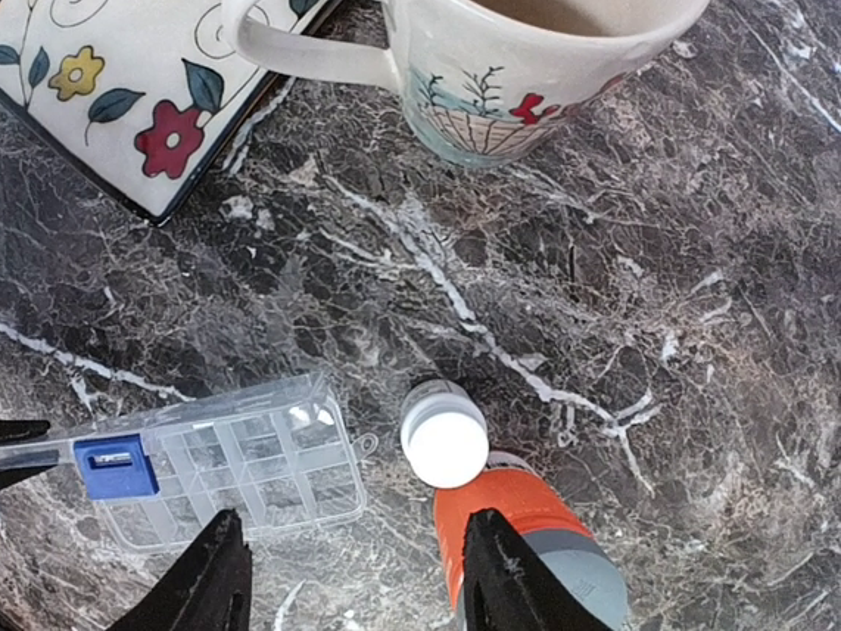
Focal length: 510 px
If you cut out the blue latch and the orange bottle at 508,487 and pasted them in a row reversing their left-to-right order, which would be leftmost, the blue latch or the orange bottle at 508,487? the orange bottle
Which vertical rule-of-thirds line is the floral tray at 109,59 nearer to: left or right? left
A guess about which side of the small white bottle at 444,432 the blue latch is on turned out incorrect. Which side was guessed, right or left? right
